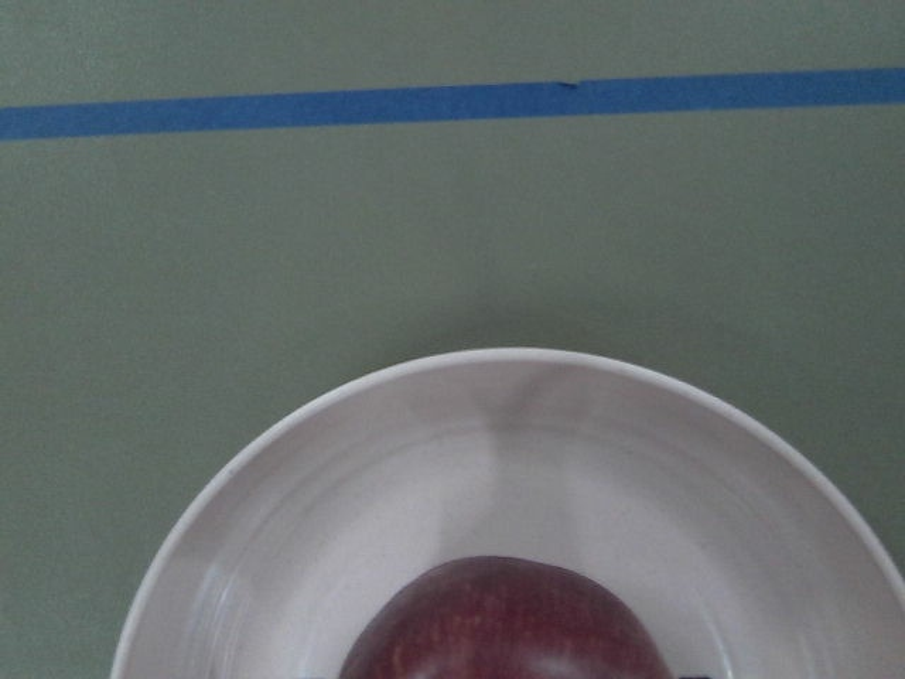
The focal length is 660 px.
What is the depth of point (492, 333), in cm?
18.5
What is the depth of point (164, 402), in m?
0.191
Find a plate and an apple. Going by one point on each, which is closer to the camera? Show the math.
Plate: pixel (591, 466), depth ≈ 17.2 cm
Apple: pixel (482, 616), depth ≈ 12.9 cm
Depths: 12.9 < 17.2
Closer to the camera: apple
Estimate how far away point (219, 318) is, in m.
0.191
